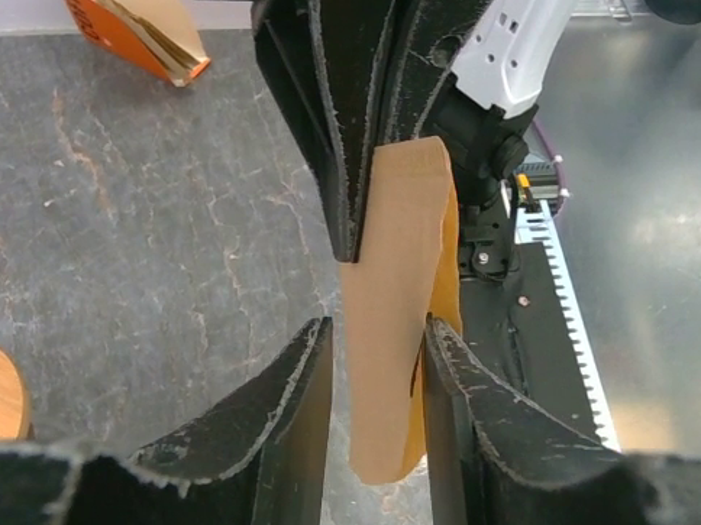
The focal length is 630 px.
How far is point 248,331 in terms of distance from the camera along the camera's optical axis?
550mm

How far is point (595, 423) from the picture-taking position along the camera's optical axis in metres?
0.516

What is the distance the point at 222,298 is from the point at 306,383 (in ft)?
1.563

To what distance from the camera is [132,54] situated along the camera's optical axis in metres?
0.671

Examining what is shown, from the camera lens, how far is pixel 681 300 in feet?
1.885

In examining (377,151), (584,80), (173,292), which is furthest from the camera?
(584,80)

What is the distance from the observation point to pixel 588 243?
1.977 ft

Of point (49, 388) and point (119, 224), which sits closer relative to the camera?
point (49, 388)

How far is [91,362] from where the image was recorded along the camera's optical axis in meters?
0.533

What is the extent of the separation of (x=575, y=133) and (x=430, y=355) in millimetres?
619

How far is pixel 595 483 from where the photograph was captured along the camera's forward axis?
0.038 meters

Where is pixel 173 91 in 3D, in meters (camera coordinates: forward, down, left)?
(0.681, -0.185, 0.190)

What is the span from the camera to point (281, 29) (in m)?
0.183

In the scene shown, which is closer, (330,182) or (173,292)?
(330,182)

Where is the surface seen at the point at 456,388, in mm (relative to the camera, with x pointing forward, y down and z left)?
(97, 20, -17)

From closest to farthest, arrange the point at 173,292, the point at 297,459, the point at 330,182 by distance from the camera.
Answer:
the point at 297,459 → the point at 330,182 → the point at 173,292

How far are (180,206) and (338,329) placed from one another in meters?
0.198

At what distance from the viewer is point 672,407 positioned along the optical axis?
1.722 ft

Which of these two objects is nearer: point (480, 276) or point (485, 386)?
point (485, 386)

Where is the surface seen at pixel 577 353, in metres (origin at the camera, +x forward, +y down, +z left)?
(0.546, 0.081, -0.202)

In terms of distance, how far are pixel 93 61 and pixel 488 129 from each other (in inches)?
18.12

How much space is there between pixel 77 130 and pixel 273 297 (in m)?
0.279

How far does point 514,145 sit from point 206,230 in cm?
29.4
